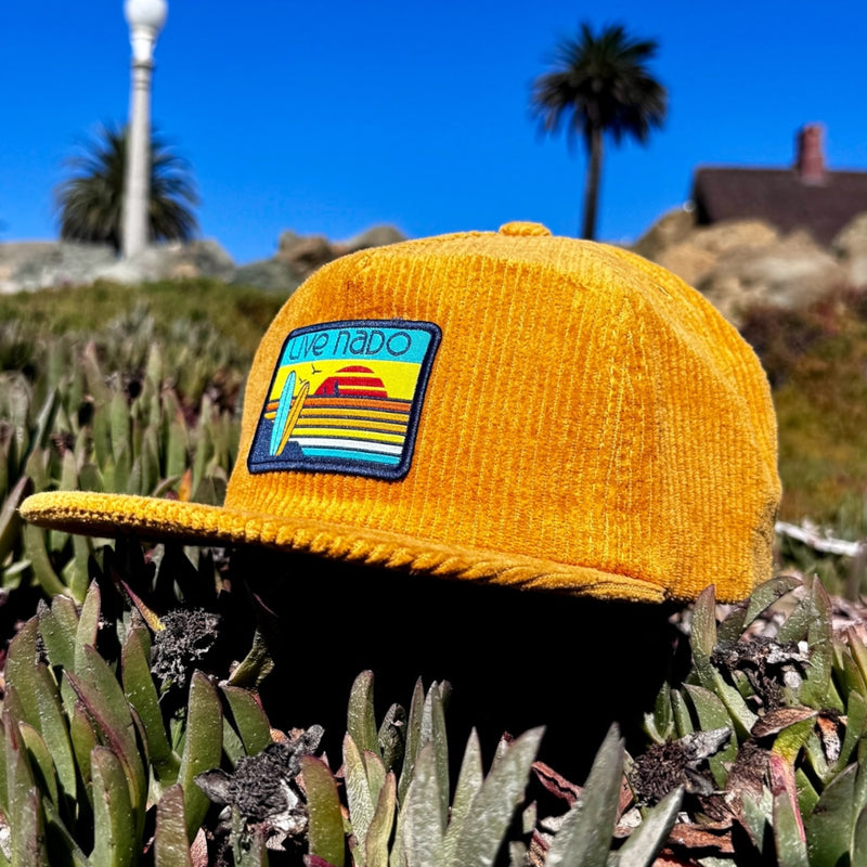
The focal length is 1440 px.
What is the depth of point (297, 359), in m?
0.491
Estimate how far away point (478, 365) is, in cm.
45.8
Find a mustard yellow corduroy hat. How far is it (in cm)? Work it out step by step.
Position in the image: (492, 424)
Edge pixels: (21, 510), (774, 424)
Span in the image = sqrt((774 - 21)**2 + (510 - 424)**2) = 758 px
Actual span ~ 24.1 cm
Distance from the camera = focal length * actual span / span in the image = 1440 * 24.1 / 758 = 45.8 cm
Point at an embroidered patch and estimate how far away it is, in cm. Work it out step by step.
Position in the image: (347, 398)
Edge pixels: (249, 469), (438, 328)
Span in the image = sqrt((438 - 249)**2 + (469 - 328)**2) = 236 px
Actual span ~ 7.6 cm
Distance from the camera = focal length * actual span / span in the image = 1440 * 7.6 / 236 = 46.4 cm
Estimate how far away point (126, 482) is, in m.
0.598
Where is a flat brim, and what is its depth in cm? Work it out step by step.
Position in the image: (319, 543)
Edge pixels: (24, 504), (661, 591)
Span in the image = sqrt((661 - 24)**2 + (591 - 504)**2) = 643 px
Actual span ~ 18.6 cm
Distance from the camera = focal length * actual span / span in the image = 1440 * 18.6 / 643 = 41.7 cm
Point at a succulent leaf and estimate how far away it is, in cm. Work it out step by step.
Position in the image: (199, 747)
Edge pixels: (191, 842), (206, 677)
Span in the image = sqrt((206 - 191)**2 + (842 - 677)**2) = 166 px
Actual span ~ 4.6 cm
Distance from the camera = focal length * actual span / span in the image = 1440 * 4.6 / 166 = 39.9 cm
